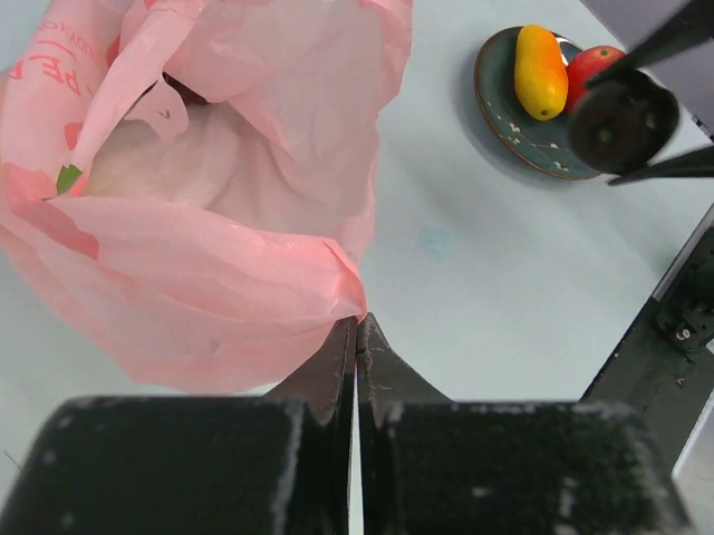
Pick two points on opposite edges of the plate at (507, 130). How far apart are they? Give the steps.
Actual size ≈ 18.6 cm
Opposite edges: (486, 41), (559, 177)
Size in pixels = √((559 - 486)² + (177 - 41)²) = 154 px
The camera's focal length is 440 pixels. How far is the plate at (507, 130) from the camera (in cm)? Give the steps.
Distance = focal length · actual size / size in pixels = 440 · 18.6 / 154 = 53.1 cm
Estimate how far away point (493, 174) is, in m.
0.504
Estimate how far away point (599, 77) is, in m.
0.277
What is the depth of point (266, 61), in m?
0.328
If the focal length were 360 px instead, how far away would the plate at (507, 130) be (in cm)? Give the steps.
Distance = focal length · actual size / size in pixels = 360 · 18.6 / 154 = 43.5 cm
